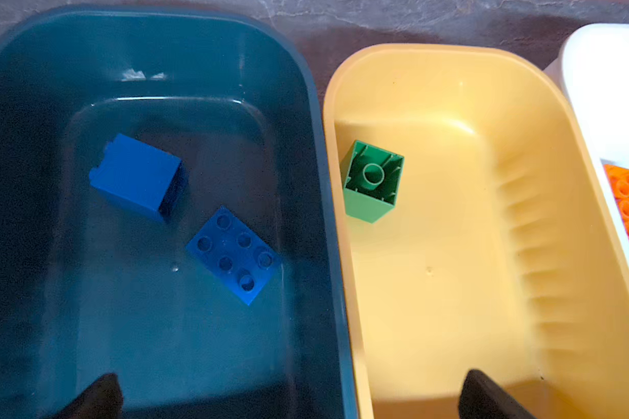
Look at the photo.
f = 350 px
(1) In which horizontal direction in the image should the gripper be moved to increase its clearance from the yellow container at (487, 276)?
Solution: left
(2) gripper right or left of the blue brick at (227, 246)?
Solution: right
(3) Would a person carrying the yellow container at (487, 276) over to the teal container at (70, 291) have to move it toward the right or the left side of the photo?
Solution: left
